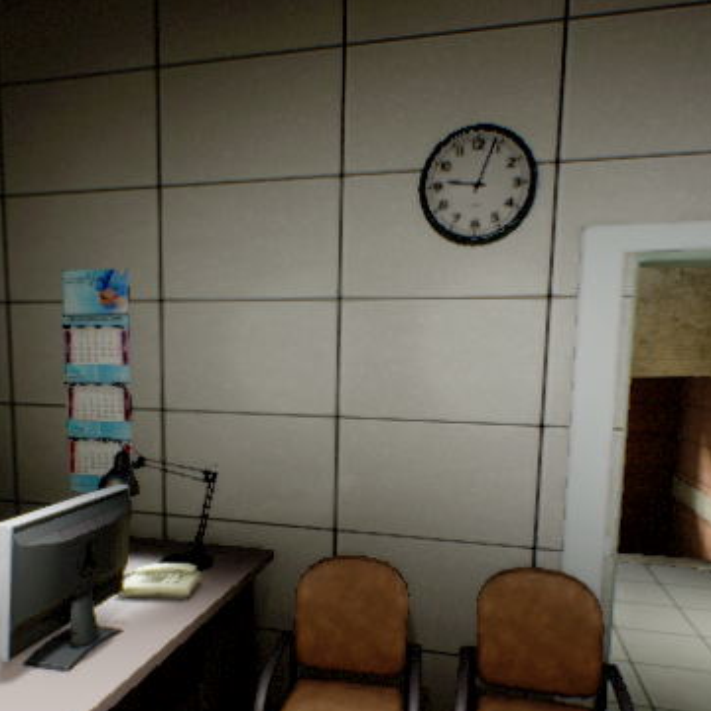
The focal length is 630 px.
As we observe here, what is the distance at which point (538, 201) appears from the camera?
2.51m

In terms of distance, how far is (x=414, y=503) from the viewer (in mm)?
2578

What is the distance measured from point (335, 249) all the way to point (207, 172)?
2.16 feet

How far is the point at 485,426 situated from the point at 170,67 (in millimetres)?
2005

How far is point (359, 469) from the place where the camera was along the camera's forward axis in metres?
2.63

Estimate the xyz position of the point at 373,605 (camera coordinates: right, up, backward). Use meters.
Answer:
(0.07, -0.97, -2.34)

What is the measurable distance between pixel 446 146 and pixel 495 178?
0.22 meters

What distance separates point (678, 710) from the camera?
3014 mm

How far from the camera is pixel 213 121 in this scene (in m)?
2.78

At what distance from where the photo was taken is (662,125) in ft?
8.00

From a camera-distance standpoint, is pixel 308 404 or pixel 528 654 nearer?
pixel 528 654

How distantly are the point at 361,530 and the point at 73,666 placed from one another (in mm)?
1339

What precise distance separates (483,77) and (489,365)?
1.07 meters

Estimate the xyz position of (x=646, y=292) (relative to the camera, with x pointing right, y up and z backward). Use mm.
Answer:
(2892, 574, -6680)

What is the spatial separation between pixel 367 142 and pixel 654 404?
8.86m

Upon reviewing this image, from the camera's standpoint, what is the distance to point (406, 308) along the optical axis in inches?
102

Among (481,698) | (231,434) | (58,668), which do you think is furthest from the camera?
(231,434)

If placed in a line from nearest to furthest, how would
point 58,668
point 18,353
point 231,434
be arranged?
point 58,668, point 231,434, point 18,353

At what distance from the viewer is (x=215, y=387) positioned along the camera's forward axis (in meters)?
2.76

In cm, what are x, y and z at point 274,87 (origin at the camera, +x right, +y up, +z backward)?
(-34, 107, -273)

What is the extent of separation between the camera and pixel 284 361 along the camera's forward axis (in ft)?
8.86

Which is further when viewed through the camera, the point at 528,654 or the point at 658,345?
the point at 658,345
